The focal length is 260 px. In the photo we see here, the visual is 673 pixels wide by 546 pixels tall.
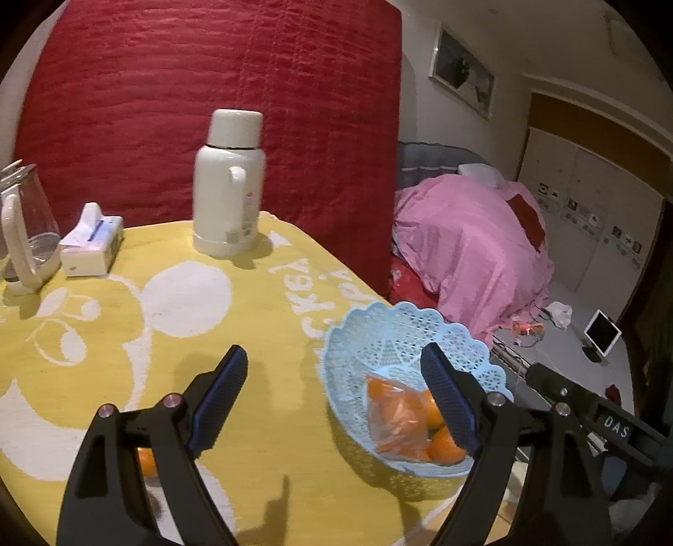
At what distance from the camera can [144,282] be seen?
30.9cm

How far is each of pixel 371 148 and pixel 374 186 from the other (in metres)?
0.18

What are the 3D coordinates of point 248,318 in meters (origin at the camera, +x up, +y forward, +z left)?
(-0.053, 0.314, 0.109)

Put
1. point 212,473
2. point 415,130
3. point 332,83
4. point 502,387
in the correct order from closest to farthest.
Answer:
point 212,473 < point 502,387 < point 332,83 < point 415,130

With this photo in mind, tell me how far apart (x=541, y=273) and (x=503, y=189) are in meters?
0.82

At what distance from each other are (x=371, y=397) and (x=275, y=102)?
1018 millimetres

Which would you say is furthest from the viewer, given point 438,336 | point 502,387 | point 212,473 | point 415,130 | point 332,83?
point 415,130

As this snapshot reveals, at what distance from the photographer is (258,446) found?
0.18 m

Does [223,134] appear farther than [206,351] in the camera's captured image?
Yes

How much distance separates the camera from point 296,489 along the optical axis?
0.16 m

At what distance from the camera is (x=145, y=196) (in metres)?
0.67

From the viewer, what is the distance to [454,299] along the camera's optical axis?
105.0 cm

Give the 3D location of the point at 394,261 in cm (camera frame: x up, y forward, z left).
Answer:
(8.9, 141.2, -33.7)

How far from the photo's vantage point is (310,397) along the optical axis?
9.55 inches

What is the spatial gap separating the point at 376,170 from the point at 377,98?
1.236 feet

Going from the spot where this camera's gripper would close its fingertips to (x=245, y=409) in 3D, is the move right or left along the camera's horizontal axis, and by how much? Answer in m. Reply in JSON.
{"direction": "left", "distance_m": 0.084}

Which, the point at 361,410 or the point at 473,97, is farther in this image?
the point at 473,97

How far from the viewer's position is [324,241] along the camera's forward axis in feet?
3.64

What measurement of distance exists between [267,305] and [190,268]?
0.14 metres

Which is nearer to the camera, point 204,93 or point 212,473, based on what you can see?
point 212,473

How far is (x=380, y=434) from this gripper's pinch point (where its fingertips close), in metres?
0.11

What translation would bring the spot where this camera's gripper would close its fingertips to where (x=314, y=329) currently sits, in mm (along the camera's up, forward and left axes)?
(-33, 196, 25)

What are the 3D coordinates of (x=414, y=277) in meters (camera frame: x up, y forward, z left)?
(0.000, 1.304, -0.416)

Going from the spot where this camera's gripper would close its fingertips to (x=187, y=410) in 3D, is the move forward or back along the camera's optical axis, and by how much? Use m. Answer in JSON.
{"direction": "back", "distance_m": 0.063}

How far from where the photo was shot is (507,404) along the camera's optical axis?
6.6cm

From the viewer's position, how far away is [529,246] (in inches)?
45.56

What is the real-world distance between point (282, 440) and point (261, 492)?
0.185 ft
